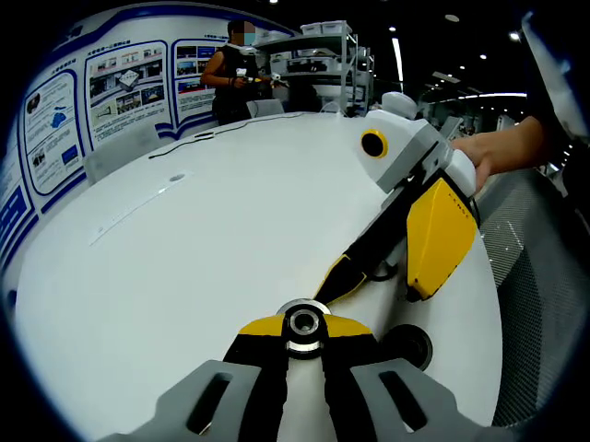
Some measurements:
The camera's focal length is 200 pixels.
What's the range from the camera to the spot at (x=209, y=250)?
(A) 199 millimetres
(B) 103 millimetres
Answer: A
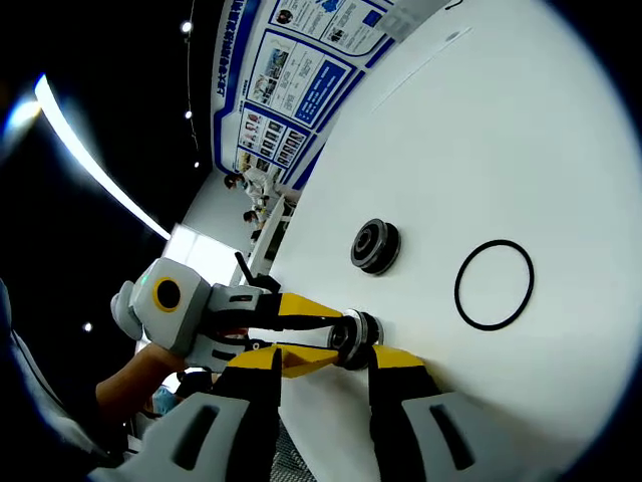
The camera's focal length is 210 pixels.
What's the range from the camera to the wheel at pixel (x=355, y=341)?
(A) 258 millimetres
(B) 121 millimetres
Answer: B
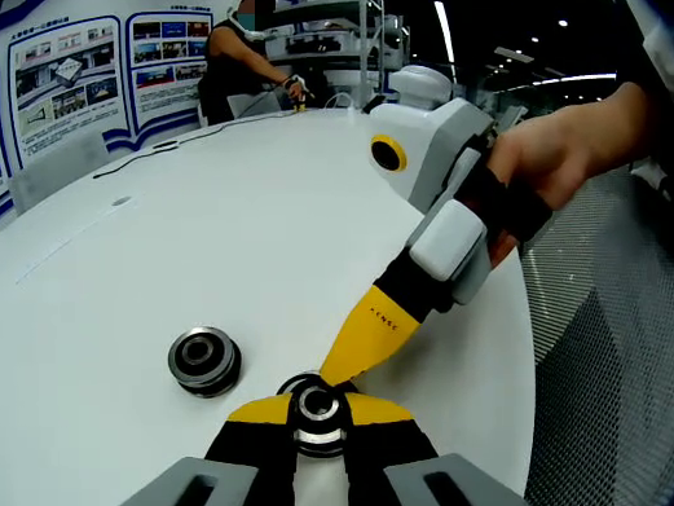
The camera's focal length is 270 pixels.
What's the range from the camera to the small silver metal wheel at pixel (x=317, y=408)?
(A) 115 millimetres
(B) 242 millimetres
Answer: A
